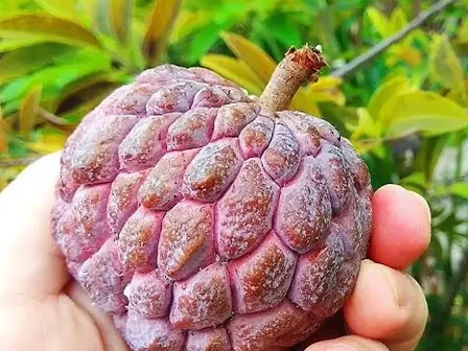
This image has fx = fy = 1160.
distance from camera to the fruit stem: 12 in
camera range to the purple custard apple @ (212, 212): 10 in
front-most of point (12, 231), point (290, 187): point (290, 187)
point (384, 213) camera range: 12 in
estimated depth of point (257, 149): 11 in
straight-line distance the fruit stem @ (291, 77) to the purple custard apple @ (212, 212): 2 in
